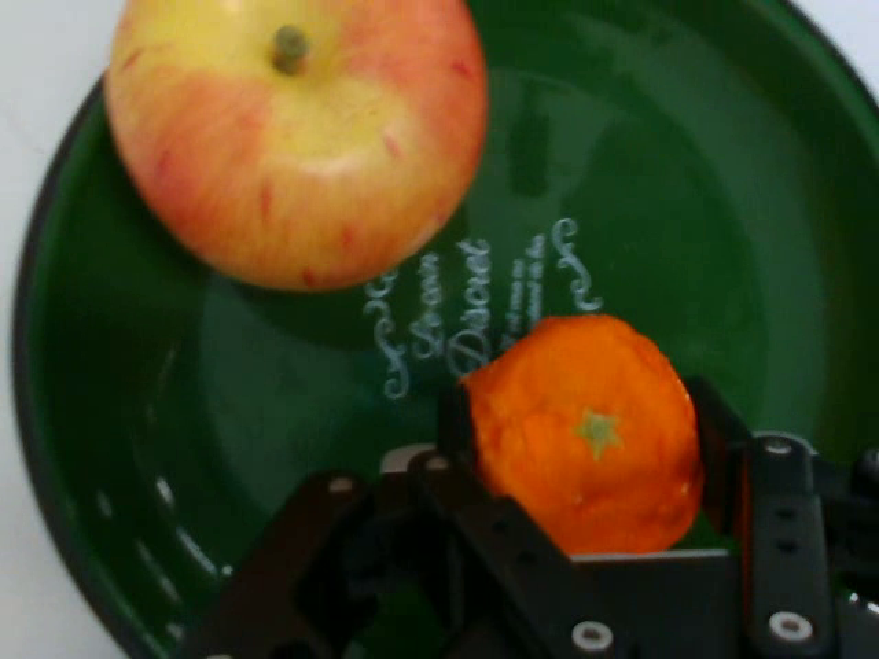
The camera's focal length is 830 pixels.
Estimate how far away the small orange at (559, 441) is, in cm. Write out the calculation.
True size: about 4.5 cm
Edge pixels: (478, 456), (695, 418)
Size in pixels = sqrt((695 - 478)^2 + (456 - 418)^2) = 220 px
Distance from the camera = focal length * true size / size in pixels = 830 * 4.5 / 220 = 17.0 cm
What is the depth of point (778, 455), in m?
0.142
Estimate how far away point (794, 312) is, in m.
0.216
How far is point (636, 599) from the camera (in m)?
0.109
